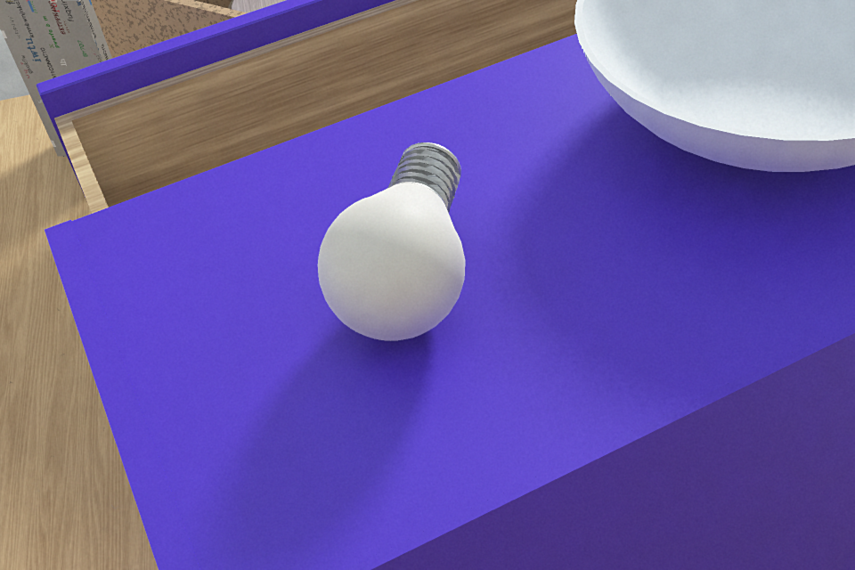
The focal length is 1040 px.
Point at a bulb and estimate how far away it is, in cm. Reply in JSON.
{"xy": [397, 251], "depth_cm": 35.2}
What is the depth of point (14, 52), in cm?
95.5
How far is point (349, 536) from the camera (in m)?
0.333
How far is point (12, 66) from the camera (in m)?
1.491
